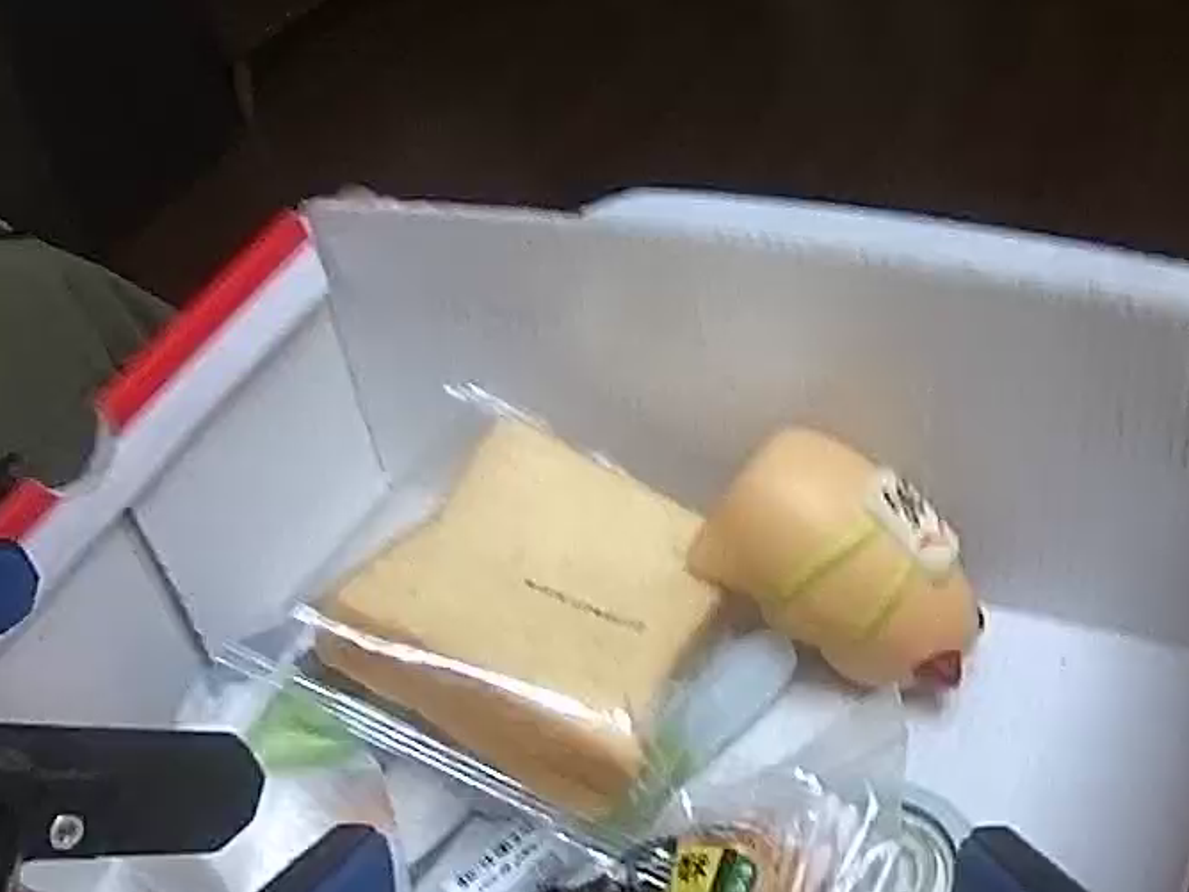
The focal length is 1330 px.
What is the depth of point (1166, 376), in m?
0.296
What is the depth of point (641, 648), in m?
0.308
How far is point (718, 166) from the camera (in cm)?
203.8
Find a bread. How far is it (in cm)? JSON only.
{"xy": [533, 622], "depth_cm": 30.1}
